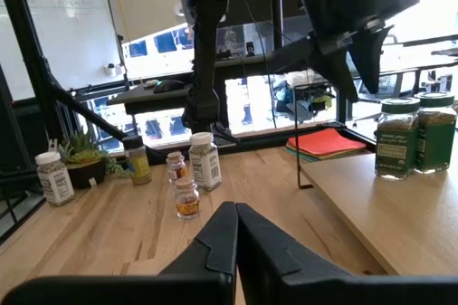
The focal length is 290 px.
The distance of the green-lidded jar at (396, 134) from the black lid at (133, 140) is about 0.495 m.
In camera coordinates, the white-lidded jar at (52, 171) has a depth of 0.584 m.
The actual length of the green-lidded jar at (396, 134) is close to 0.112 m.
